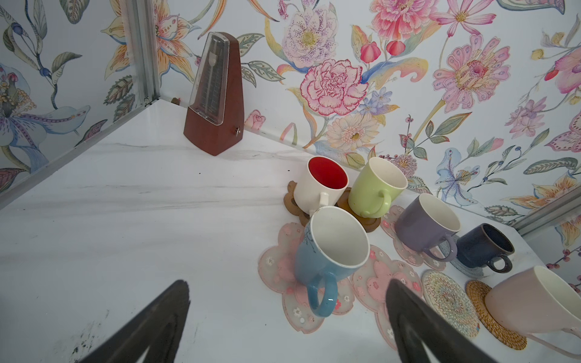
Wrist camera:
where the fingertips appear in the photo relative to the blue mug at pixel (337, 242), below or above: below
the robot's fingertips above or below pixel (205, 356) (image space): above
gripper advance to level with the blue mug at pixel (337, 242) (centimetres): 16
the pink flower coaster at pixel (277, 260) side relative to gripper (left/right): left
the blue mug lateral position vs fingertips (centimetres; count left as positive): -8
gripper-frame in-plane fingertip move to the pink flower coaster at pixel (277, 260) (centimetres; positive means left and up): 1, -17
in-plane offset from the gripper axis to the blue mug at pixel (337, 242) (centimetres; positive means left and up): -8, -13
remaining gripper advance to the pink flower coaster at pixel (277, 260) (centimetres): 17
